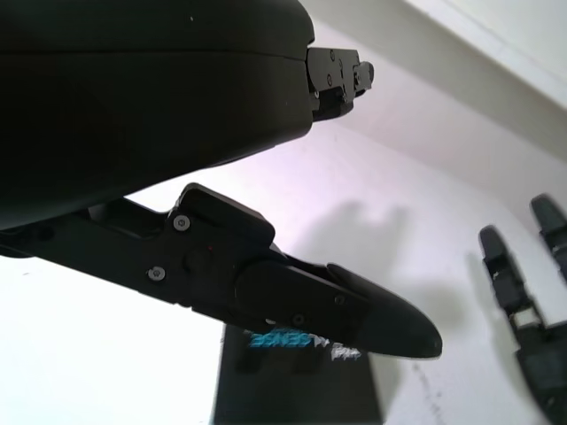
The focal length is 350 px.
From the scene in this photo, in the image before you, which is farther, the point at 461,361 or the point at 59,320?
the point at 461,361

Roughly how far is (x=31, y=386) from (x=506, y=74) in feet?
1.930

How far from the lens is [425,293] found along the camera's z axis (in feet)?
1.390

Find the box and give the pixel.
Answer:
[300, 381]

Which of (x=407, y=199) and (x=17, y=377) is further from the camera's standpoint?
(x=407, y=199)

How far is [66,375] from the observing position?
210 millimetres

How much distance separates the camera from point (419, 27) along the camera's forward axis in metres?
0.409

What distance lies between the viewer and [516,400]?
356mm

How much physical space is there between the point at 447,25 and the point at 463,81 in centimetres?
9.6

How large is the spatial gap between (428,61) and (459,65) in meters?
0.043

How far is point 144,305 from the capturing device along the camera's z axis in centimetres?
25.2

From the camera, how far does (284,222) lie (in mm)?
389

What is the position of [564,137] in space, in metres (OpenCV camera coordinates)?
(0.451, -0.114, 0.550)

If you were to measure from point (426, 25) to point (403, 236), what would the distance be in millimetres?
268

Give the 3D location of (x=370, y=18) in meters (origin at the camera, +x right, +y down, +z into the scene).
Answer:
(0.102, -0.220, 0.398)

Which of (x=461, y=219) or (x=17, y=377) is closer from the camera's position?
(x=17, y=377)

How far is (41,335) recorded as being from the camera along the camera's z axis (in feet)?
0.713

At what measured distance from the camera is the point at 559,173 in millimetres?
614
